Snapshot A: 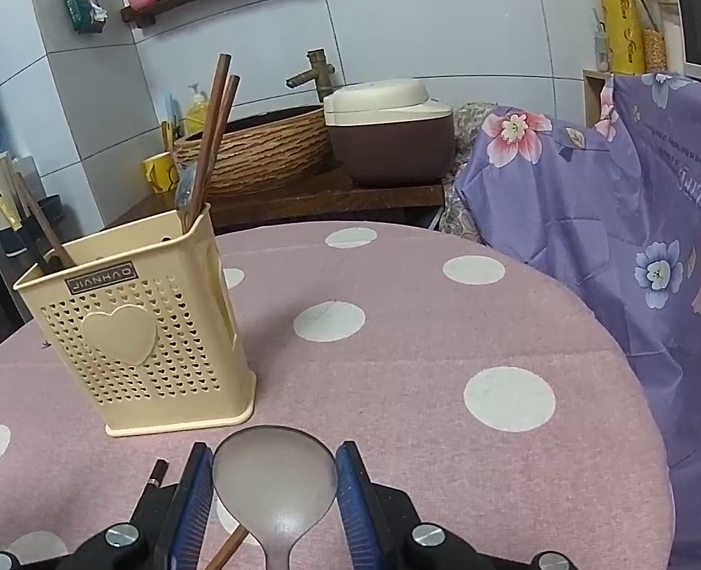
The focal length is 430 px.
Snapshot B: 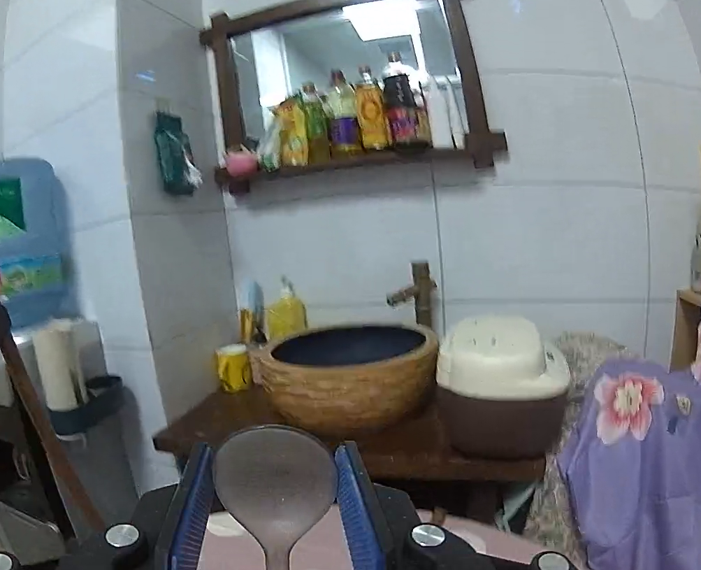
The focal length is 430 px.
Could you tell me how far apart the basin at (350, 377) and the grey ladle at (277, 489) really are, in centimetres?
62.8
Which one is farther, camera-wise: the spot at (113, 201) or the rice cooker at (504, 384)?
spot at (113, 201)
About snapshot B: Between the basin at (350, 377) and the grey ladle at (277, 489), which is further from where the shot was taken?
basin
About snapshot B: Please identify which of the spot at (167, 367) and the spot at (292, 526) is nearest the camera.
spot at (292, 526)
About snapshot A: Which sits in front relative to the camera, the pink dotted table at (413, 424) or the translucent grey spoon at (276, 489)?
translucent grey spoon
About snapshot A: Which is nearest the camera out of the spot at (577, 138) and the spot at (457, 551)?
spot at (457, 551)
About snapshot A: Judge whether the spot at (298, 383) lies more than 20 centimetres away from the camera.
yes
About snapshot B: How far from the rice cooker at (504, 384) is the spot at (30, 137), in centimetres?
122.4
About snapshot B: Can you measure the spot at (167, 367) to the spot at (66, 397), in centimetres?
26.2
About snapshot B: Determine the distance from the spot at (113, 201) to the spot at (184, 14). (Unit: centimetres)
66.9
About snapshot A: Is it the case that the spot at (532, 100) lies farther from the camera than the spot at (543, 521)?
yes
